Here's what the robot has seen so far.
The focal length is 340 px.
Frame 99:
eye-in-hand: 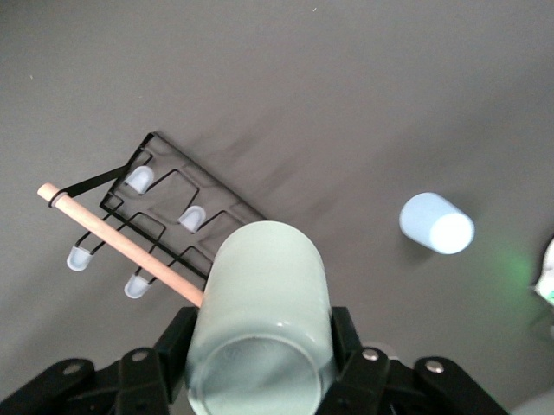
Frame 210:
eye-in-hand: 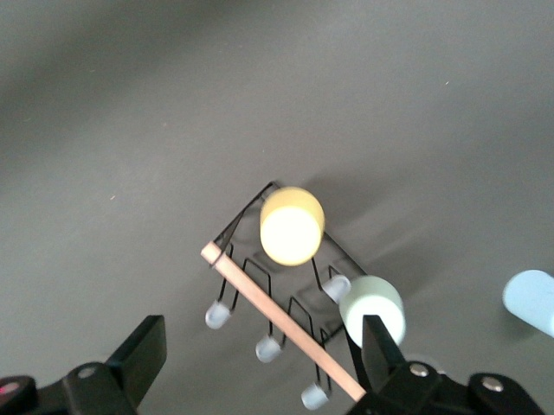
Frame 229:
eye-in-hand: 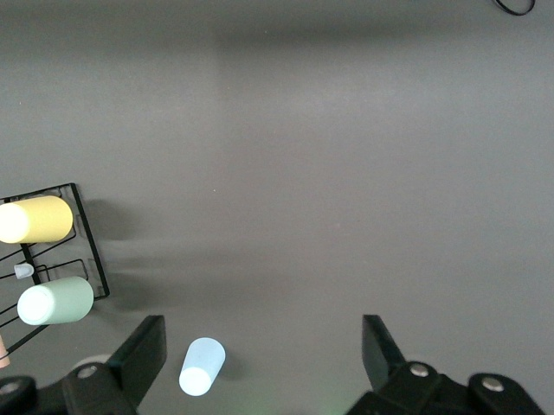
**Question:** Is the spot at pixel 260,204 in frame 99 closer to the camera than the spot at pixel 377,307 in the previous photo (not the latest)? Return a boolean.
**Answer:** False

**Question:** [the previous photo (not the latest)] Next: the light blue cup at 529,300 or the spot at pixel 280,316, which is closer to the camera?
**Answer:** spot at pixel 280,316

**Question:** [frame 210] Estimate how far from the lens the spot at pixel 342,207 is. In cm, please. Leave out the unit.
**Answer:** 47.2

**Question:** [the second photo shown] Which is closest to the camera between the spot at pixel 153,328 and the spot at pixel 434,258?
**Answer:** spot at pixel 153,328

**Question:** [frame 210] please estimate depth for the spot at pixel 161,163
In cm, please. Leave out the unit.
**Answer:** 46.1

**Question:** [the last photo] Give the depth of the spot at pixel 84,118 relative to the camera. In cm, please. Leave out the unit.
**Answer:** 58.8

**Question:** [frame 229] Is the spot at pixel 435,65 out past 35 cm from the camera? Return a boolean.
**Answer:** True

